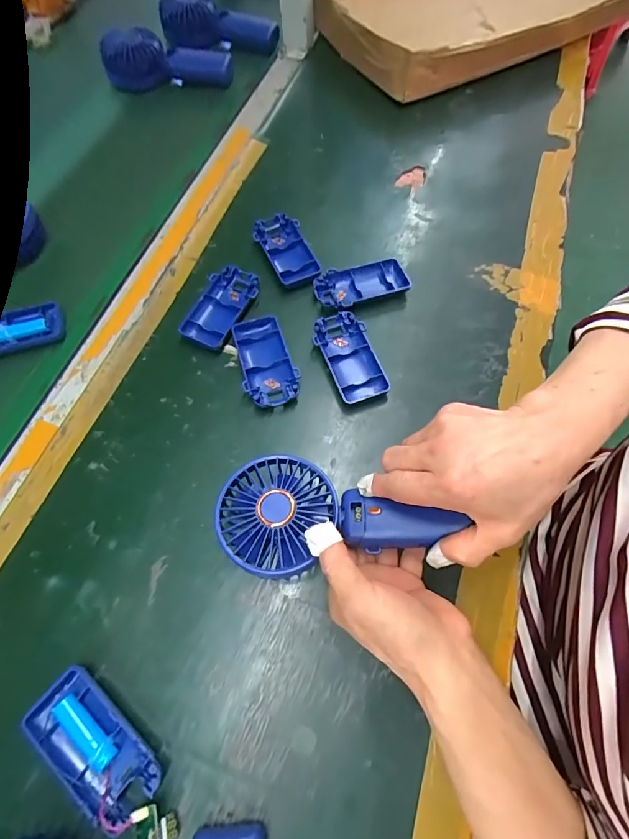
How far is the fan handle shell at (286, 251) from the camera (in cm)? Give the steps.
Edges: (275, 213), (310, 282)
Actual size ≈ 8.2 cm
Apparent size = √((310 − 275)² + (282 − 213)²) = 77 px
Focal length ≈ 410 px
Depth = focal length × actual size ÷ apparent size = 410 × 8.2 ÷ 77 = 43.7 cm
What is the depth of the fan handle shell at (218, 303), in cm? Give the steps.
Edges: (244, 270), (198, 345)
Actual size ≈ 8.7 cm
Apparent size = √((244 − 198)² + (345 − 270)²) = 88 px
Depth = focal length × actual size ÷ apparent size = 410 × 8.7 ÷ 88 = 40.5 cm
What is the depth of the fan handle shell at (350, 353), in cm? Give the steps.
Edges: (330, 316), (367, 400)
Actual size ≈ 8.7 cm
Apparent size = √((367 − 330)² + (400 − 316)²) = 92 px
Depth = focal length × actual size ÷ apparent size = 410 × 8.7 ÷ 92 = 38.8 cm
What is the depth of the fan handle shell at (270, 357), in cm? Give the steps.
Edges: (257, 318), (278, 407)
Actual size ≈ 8.6 cm
Apparent size = √((278 − 257)² + (407 − 318)²) = 91 px
Depth = focal length × actual size ÷ apparent size = 410 × 8.6 ÷ 91 = 38.7 cm
